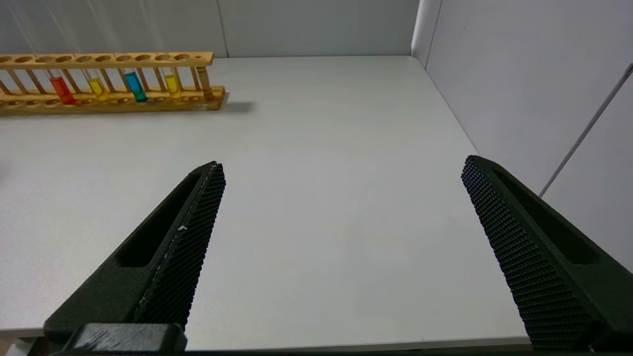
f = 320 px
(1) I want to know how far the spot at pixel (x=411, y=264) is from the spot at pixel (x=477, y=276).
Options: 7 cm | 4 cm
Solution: 7 cm
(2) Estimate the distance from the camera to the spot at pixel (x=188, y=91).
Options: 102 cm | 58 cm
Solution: 58 cm
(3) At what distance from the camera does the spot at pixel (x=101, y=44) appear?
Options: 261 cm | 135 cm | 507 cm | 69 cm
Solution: 69 cm
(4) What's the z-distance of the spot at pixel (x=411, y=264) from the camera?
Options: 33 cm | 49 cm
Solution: 33 cm
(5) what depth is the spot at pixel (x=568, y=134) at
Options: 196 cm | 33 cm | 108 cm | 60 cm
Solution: 33 cm
